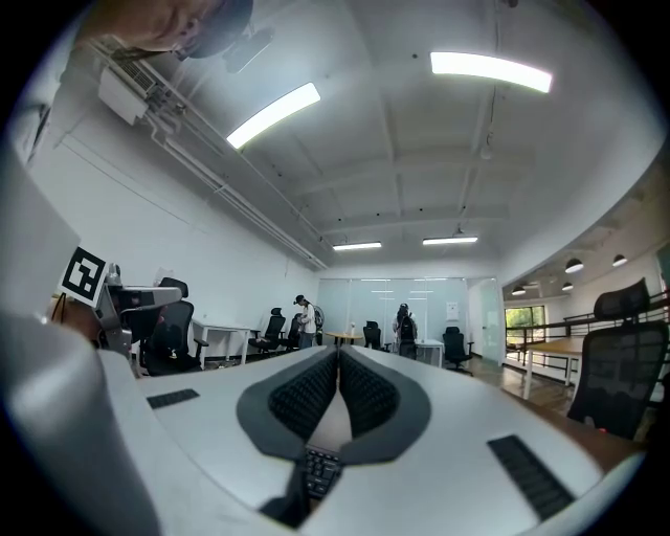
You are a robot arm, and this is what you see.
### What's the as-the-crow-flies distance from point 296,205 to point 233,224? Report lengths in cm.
153 centimetres

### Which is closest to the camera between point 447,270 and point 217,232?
point 217,232

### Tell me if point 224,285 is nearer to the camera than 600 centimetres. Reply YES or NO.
YES

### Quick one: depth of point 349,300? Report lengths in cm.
444 centimetres

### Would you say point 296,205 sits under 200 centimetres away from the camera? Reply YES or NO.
NO

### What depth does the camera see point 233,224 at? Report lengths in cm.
267 centimetres

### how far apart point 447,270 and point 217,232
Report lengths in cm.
525 centimetres

